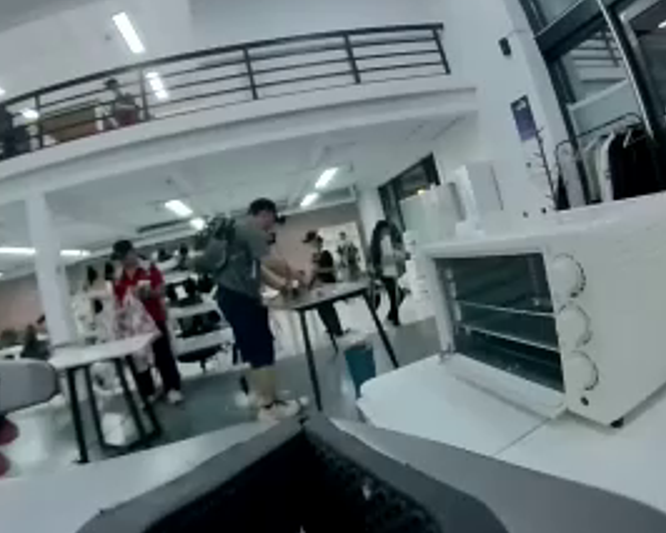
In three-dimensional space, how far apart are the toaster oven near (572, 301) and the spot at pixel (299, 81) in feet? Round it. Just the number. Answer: 14
